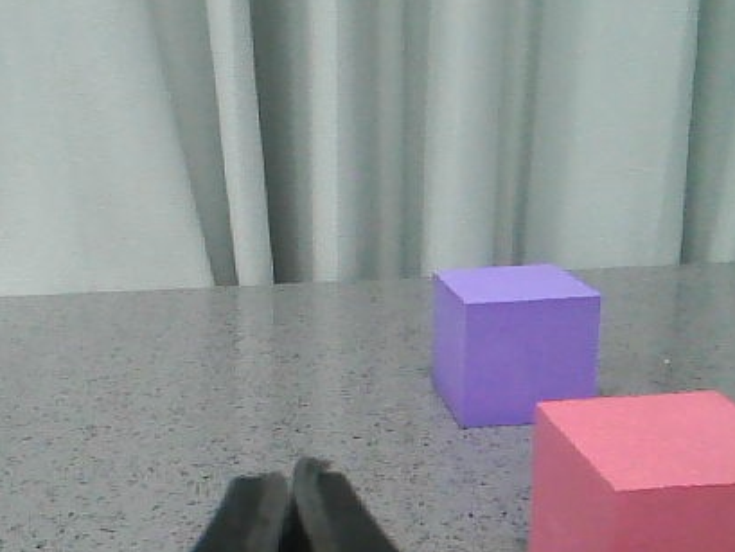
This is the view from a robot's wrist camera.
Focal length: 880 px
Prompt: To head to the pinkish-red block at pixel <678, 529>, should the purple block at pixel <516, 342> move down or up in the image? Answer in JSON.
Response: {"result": "down"}

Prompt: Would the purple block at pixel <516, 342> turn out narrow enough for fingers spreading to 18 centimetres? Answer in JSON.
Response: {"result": true}

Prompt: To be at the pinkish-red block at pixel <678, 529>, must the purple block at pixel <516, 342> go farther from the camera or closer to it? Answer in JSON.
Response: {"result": "closer"}

